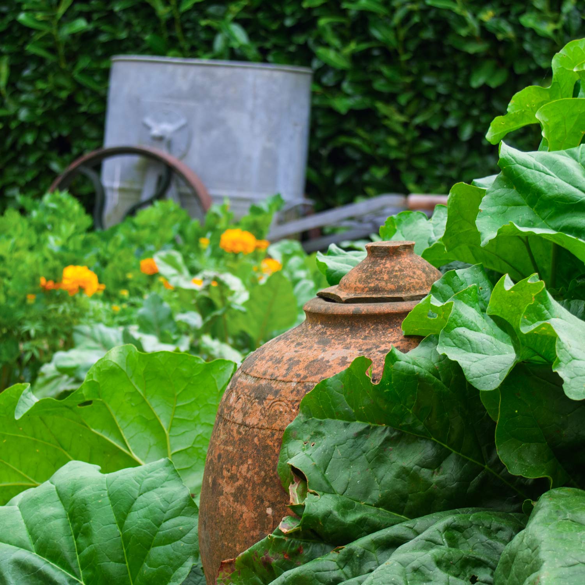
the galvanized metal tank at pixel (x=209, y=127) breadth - 0.59 metres
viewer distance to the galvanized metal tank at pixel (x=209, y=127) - 3.33 metres
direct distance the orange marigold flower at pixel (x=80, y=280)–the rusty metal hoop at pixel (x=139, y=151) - 1.16 metres
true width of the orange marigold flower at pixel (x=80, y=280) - 0.06 metres
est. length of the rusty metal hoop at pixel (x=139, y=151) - 0.41 metres
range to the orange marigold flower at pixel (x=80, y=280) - 2.13 metres
